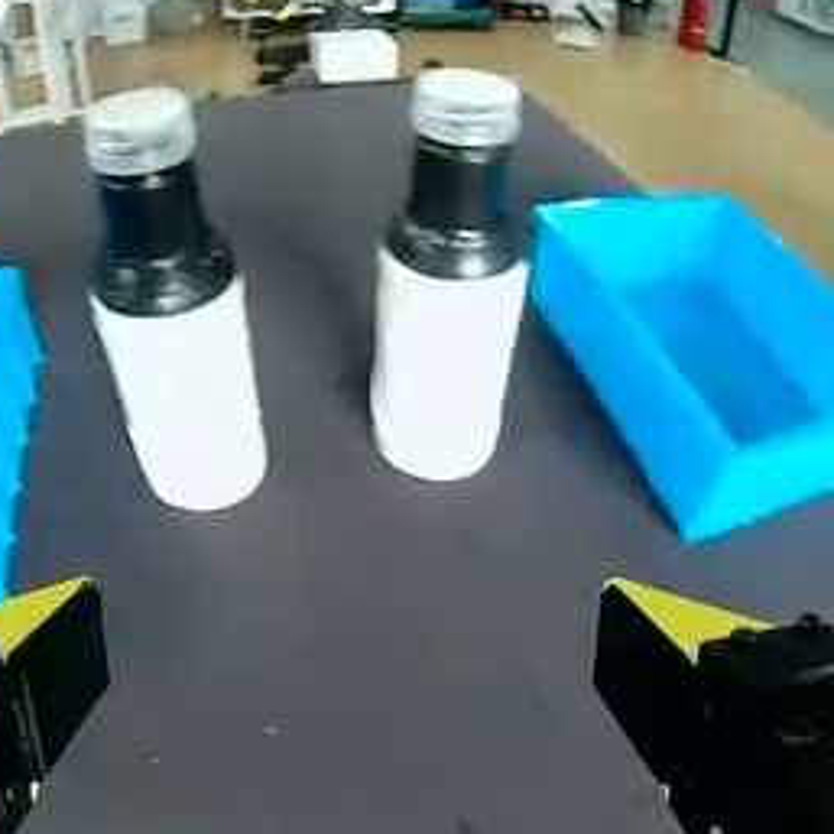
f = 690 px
In camera coordinates, the bottle @ (170, 290) has a depth of 24.8 centimetres.
Measured across, the bottle @ (170, 290) comes to 6.2 centimetres.
